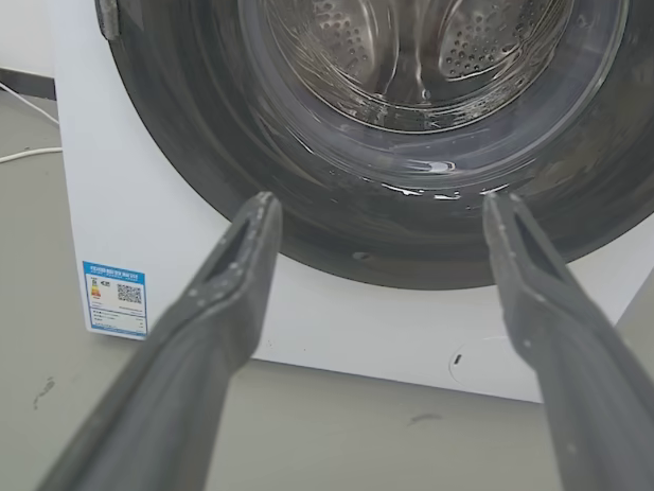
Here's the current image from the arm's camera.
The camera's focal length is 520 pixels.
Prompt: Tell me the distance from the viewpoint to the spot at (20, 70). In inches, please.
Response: It's about 45.3 in away.

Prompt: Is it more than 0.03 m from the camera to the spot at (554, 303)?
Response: yes

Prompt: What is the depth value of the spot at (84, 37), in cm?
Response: It's about 45.1 cm away.

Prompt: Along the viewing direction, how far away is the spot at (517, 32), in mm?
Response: It's 440 mm away.

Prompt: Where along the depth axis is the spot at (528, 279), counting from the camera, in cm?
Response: It's roughly 8.0 cm from the lens.

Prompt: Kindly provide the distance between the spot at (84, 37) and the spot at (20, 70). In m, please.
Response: Straight line: 0.853 m.

